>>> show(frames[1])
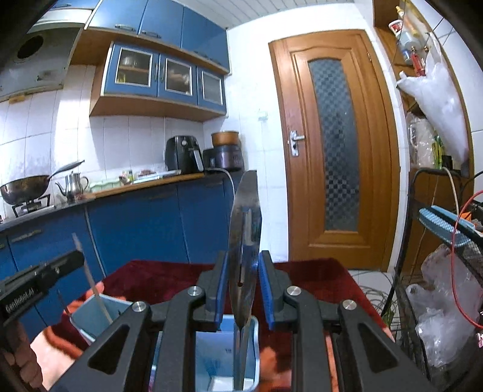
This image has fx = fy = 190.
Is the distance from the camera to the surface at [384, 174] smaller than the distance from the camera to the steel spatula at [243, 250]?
No.
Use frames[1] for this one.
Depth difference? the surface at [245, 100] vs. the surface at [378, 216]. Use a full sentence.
With the surface at [378, 216] set to zero depth, the surface at [245, 100] sits at 342 mm.
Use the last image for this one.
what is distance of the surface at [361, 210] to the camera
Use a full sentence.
Along the camera's viewing axis, the surface at [361, 210] is 1096 mm out.
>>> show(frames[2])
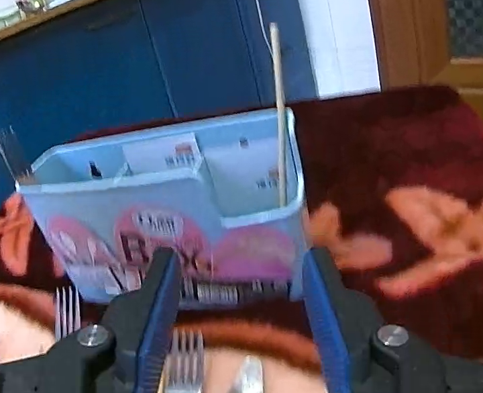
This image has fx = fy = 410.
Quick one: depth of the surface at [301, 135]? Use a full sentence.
In camera coordinates, the surface at [301, 135] has a depth of 443 mm.
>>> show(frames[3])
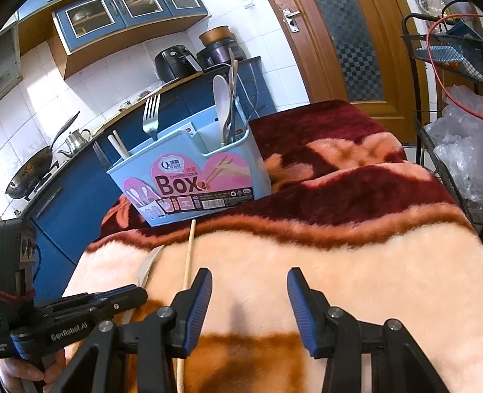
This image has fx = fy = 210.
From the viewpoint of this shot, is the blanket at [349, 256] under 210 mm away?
Yes.
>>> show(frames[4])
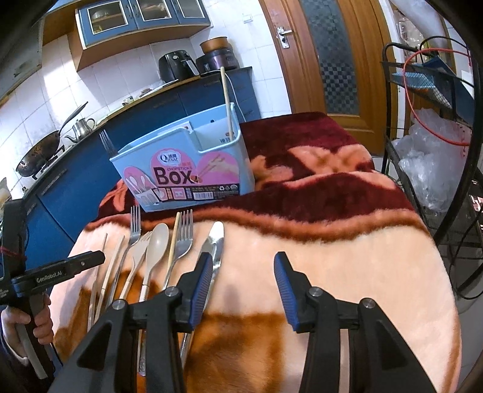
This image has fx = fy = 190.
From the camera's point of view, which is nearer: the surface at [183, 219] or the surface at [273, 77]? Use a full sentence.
In the depth comparison of the surface at [183, 219] and the surface at [273, 77], the closer one is the surface at [183, 219].
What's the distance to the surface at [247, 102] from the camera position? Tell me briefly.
The surface at [247, 102] is at a depth of 1296 mm.
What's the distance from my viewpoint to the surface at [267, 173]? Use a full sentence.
Along the camera's viewing axis, the surface at [267, 173] is 267 mm out.
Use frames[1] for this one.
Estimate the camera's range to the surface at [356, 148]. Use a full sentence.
From the lens, the surface at [356, 148] is about 1022 mm away.
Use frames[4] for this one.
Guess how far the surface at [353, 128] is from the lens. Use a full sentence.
Measured from the camera, the surface at [353, 128] is 1104 mm away.
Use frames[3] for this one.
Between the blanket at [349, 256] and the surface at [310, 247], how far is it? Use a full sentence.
The actual distance between the surface at [310, 247] and the blanket at [349, 256] is close to 32 mm.
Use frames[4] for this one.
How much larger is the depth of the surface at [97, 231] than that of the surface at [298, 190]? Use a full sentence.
The surface at [97, 231] sits deeper in the scene than the surface at [298, 190], by 79 mm.
